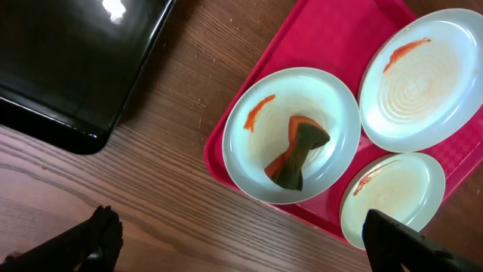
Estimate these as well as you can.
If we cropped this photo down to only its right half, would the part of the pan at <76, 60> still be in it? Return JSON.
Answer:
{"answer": "no"}
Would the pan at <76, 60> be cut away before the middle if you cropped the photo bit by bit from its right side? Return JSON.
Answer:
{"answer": "no"}
